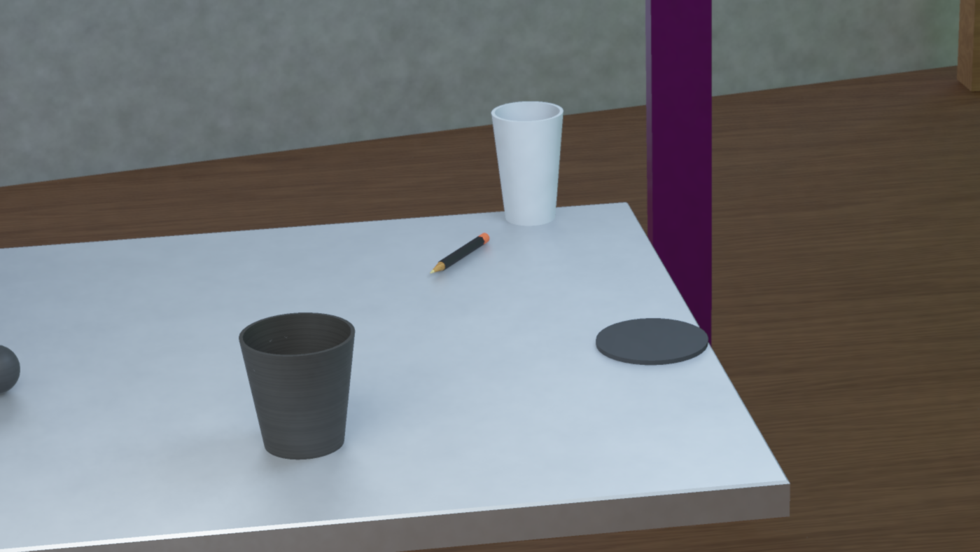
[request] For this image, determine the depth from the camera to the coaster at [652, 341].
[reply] 1.89 meters.
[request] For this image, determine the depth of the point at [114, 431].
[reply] 1.77 meters.
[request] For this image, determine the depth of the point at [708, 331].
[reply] 3.28 meters.
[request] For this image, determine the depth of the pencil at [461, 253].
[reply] 2.09 meters.
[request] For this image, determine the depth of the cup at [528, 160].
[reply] 2.14 meters.
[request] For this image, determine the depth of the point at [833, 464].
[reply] 3.36 meters.
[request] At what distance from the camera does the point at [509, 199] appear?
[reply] 2.17 meters.
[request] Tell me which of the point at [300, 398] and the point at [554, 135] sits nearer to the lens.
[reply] The point at [300, 398].
